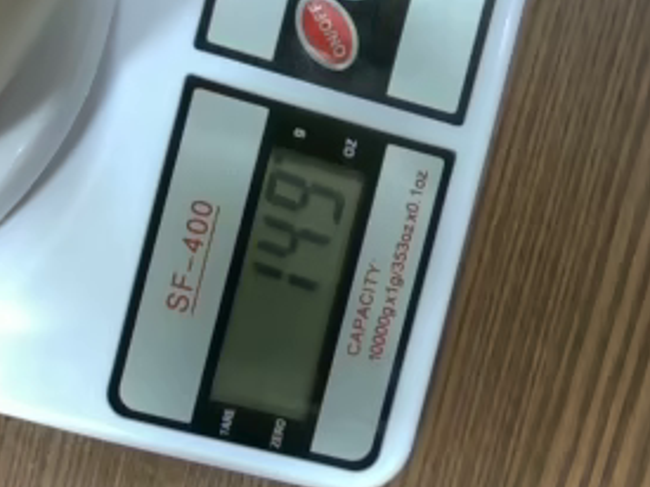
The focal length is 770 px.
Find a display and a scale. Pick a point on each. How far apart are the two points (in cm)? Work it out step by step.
Display: pixel (310, 190), depth ≈ 15.3 cm
Scale: pixel (230, 143), depth ≈ 15.1 cm
Offset in the image plane ≈ 1.8 cm
Depth offset = 15.3 - 15.1 = 0.2 cm
Straight-line distance = √(offset in the image plane² + depth offset²) = √(1.8² + 0.2²) = 1.8 cm
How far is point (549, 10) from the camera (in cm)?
17.0
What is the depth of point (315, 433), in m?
0.156
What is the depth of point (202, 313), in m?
0.152
